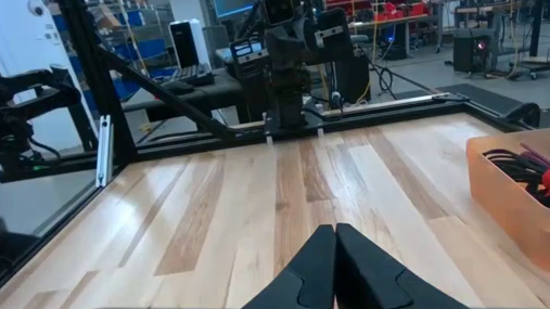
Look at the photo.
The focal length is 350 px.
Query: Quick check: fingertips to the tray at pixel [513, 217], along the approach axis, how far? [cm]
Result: 20.9
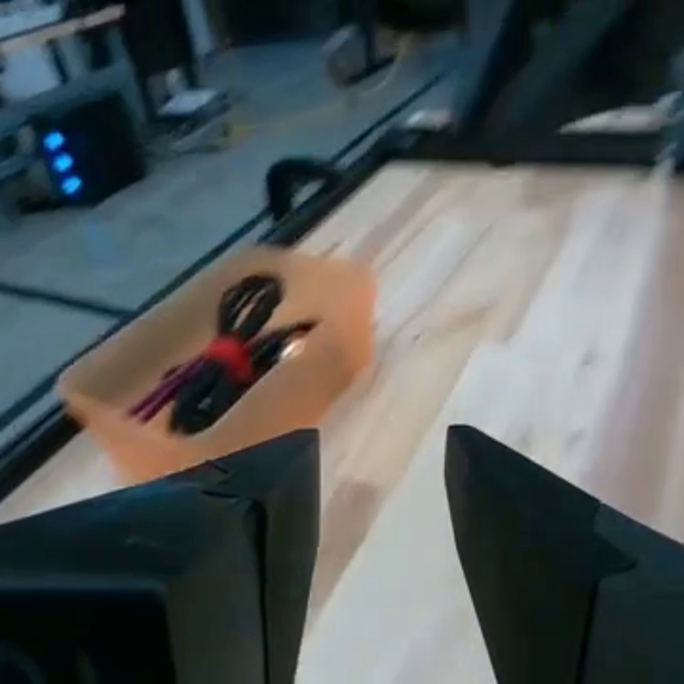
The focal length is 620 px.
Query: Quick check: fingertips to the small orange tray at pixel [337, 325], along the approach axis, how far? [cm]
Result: 27.4
